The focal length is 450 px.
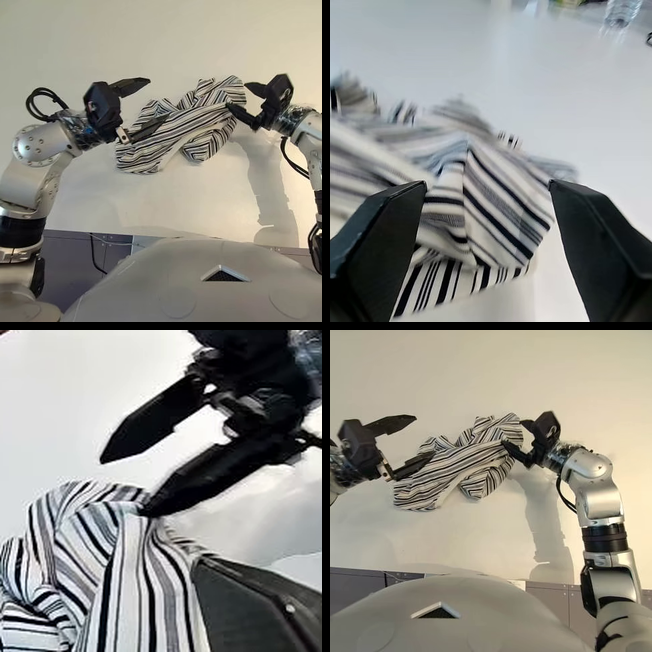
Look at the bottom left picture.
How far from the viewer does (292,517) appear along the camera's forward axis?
1.109 ft

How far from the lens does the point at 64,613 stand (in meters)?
0.25

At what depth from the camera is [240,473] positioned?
0.27 meters

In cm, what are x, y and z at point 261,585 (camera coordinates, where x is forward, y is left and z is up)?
(7.8, -1.6, -1.6)

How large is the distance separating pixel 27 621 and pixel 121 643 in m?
0.06

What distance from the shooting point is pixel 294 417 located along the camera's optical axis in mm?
275

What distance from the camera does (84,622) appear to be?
0.773 feet

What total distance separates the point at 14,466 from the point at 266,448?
0.26 m

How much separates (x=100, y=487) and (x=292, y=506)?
5.37 inches

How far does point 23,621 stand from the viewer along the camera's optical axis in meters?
0.25

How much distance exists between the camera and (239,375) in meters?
0.28

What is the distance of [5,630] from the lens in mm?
243

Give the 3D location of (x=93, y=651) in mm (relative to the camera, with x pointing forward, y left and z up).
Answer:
(216, 33, -80)

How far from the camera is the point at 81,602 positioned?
0.817ft

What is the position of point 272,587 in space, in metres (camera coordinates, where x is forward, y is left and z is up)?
(0.077, -0.017, -0.016)

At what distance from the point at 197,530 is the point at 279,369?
0.11 m

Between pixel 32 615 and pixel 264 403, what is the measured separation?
0.580ft
